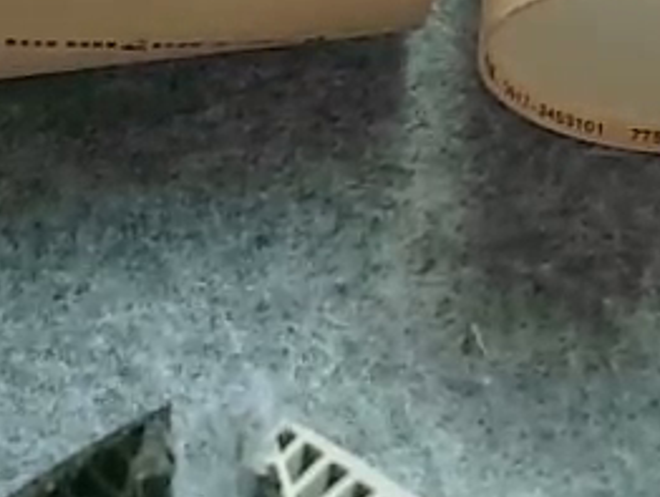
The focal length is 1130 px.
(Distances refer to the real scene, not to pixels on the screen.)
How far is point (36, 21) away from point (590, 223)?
0.09m

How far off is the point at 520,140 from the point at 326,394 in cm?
5.5

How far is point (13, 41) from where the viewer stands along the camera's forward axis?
6.77 inches

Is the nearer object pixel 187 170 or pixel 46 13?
pixel 46 13

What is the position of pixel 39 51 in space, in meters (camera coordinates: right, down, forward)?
(-0.046, -0.031, 0.176)

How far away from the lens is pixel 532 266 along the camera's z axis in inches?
7.42

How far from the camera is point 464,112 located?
0.658 ft

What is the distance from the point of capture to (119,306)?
0.19 m

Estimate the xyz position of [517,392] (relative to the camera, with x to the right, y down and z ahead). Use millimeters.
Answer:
(29, 22, 180)

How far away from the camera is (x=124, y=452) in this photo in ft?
0.42

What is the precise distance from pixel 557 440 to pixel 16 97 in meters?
0.11

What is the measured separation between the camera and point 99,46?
0.581ft

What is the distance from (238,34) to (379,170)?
36 mm

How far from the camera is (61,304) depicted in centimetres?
19.2

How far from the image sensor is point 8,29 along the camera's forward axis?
17.0 centimetres

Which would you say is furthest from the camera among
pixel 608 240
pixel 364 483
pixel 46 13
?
pixel 608 240

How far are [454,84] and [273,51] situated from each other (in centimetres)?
3.3

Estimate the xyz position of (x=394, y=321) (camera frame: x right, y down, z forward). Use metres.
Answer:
(0.010, 0.012, 0.186)

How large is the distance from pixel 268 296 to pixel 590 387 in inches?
2.09

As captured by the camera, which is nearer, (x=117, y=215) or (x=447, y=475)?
(x=447, y=475)

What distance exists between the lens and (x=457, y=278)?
188 mm

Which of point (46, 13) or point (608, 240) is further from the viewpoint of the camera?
point (608, 240)

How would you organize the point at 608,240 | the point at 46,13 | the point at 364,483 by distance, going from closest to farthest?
the point at 364,483
the point at 46,13
the point at 608,240
